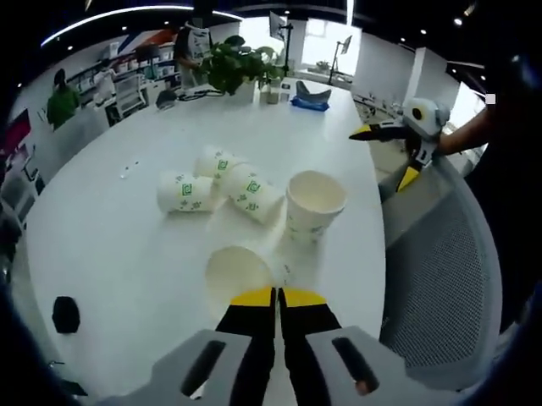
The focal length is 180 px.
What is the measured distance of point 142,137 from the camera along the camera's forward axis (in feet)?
1.579

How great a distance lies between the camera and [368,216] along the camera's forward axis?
0.313 m

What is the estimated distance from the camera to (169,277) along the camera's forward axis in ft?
0.665

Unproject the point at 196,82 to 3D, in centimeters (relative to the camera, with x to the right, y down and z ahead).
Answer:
(-67.7, -102.9, 117.4)

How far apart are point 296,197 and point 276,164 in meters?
0.191

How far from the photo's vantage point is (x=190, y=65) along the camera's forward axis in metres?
1.084

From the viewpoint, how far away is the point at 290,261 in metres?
0.241

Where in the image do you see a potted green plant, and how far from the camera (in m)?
[233, 66], 0.540 m

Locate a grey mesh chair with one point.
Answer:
(449,279)

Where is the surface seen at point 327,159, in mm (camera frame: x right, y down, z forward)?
(133, -110, 435)

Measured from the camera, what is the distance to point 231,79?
609 mm

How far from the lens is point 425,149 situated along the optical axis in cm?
22.7

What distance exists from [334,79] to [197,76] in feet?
8.449

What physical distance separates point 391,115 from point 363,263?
11.096 feet

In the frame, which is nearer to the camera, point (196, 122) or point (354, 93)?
point (196, 122)

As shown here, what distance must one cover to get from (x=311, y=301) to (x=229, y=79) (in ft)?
2.639

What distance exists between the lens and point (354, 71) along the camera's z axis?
12.116 ft

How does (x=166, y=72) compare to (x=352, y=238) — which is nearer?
(x=352, y=238)

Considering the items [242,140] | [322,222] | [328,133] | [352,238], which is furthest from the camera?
[328,133]
